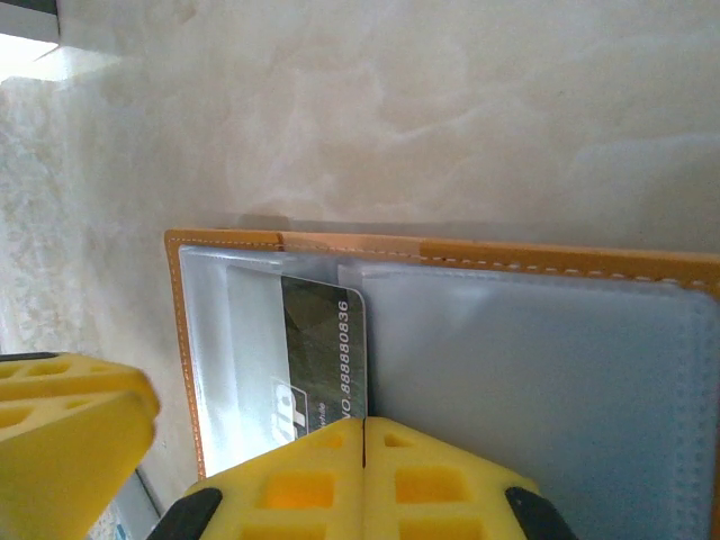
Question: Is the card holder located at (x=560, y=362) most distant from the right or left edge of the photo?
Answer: left

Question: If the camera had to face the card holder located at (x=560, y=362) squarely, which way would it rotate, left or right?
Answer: right

